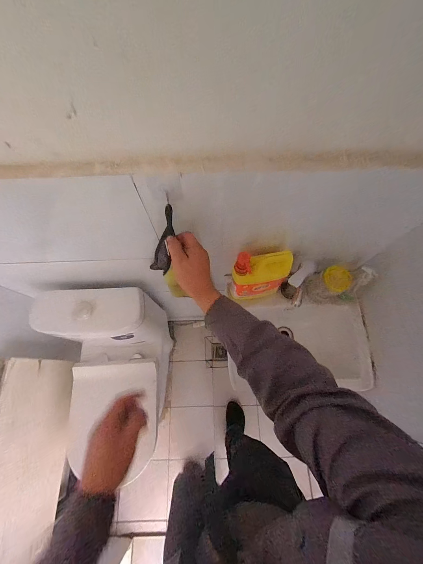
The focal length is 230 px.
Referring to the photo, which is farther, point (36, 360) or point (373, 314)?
point (36, 360)

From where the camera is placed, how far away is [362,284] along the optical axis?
2.085 feet

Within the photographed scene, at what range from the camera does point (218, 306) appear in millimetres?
413

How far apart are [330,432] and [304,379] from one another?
7.1 centimetres

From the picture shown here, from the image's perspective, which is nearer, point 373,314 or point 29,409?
point 373,314

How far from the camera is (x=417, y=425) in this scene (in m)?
0.547

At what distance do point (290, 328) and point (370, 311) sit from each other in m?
0.257

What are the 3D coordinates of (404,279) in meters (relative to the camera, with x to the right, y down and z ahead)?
(0.430, -0.005, 0.510)

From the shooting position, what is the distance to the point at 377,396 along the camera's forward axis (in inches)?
25.83

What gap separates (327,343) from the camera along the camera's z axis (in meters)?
0.744

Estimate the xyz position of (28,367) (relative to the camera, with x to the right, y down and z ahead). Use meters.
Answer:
(-0.670, 0.312, 0.839)

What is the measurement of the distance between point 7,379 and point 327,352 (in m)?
1.072

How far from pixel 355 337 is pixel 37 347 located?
44.03 inches

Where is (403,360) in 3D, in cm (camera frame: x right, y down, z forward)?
(46.6, 18.9, 55.4)

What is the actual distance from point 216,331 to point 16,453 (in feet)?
2.960

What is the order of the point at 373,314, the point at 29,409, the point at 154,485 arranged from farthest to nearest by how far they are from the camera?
the point at 154,485 → the point at 29,409 → the point at 373,314

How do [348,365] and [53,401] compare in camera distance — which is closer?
[348,365]

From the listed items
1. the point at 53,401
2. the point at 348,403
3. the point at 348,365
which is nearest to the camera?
the point at 348,403

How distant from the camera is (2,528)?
27.51 inches

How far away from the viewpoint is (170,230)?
17.37 inches

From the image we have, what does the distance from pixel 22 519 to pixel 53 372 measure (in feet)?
1.477

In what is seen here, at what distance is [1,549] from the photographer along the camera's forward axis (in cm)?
69.1

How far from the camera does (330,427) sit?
279mm
